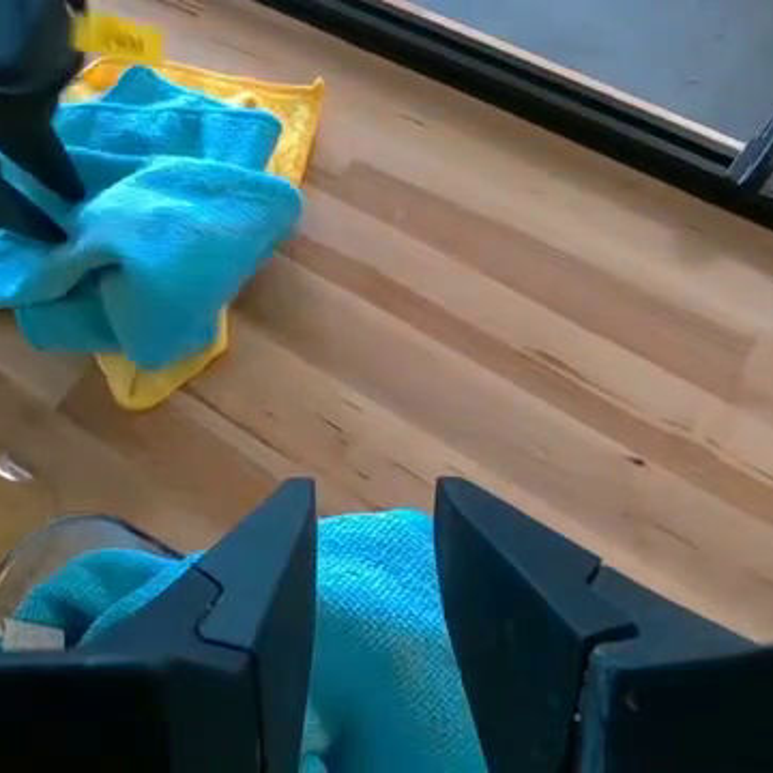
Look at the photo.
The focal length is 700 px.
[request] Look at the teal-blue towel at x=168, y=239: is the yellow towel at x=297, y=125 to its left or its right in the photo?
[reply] right
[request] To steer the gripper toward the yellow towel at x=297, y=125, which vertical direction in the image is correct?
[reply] up
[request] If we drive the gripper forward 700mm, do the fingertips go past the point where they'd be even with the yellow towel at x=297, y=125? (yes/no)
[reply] yes
